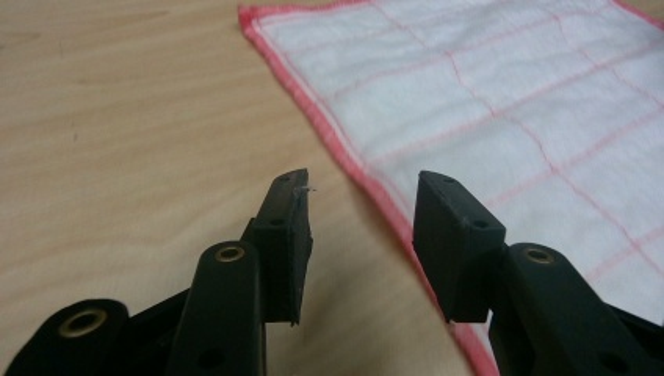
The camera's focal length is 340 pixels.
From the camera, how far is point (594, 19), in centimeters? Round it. Point (594, 19) sits about 25 cm away.
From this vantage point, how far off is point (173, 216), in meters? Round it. 0.14 m or so.
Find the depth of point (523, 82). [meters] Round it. The camera is 0.21 m from point (523, 82).
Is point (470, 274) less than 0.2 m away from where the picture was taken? yes
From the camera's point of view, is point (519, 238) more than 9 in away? no
